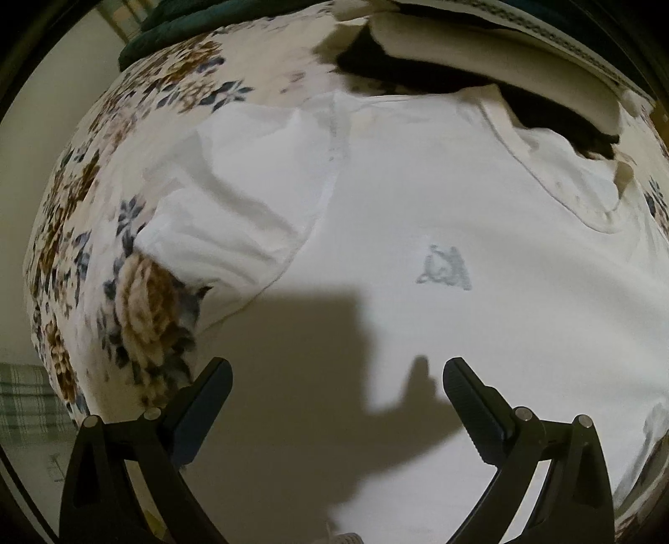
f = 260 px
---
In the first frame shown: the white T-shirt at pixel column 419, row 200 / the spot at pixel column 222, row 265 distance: 0.147 m
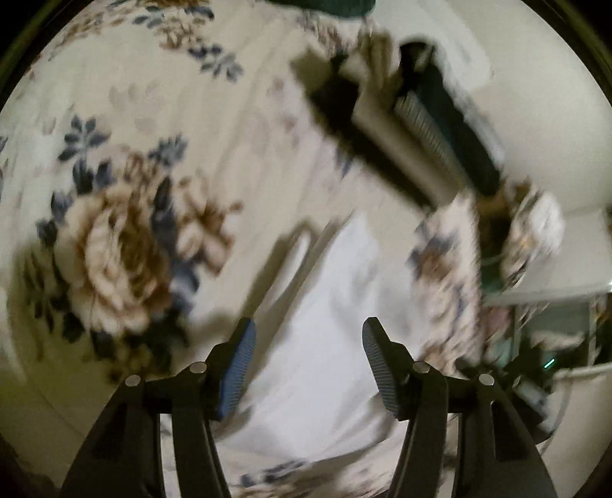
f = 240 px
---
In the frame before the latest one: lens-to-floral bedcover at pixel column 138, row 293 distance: 0.182 m
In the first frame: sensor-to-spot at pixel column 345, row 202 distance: 0.167 m
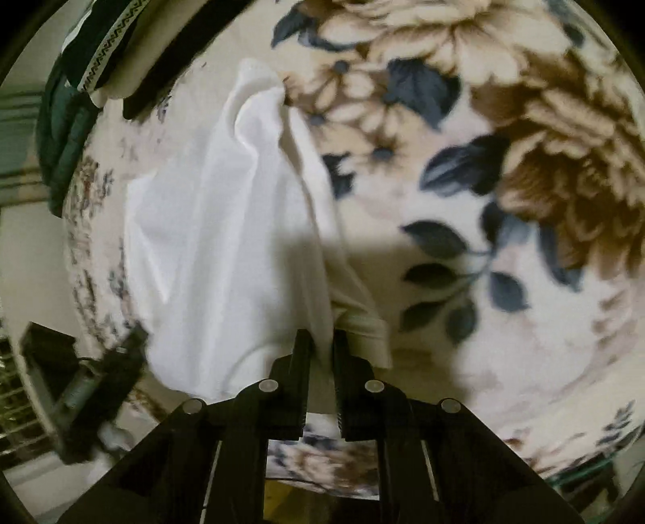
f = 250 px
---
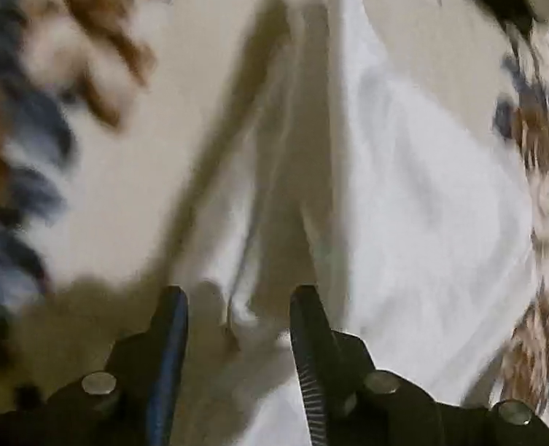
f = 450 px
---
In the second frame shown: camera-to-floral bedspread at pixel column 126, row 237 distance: 0.129 m
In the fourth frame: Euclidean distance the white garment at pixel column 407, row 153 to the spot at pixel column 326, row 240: 0.059 m
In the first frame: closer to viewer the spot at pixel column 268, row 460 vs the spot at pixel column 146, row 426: the spot at pixel column 146, row 426
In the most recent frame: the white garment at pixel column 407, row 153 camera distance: 0.188 m
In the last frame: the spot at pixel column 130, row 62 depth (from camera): 0.143 m
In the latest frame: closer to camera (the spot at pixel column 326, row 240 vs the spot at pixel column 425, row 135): the spot at pixel column 326, row 240
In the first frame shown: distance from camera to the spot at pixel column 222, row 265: 0.175 m
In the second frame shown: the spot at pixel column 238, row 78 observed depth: 0.199 m
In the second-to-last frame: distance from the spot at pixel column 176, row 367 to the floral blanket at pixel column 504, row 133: 0.291 m
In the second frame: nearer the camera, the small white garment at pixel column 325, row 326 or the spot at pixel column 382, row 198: the small white garment at pixel column 325, row 326
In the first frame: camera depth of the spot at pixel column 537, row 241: 0.137 m
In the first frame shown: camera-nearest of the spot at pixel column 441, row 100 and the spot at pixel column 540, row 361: the spot at pixel column 540, row 361
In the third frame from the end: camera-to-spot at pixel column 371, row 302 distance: 0.255 m
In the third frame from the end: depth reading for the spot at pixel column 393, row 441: 0.262 m
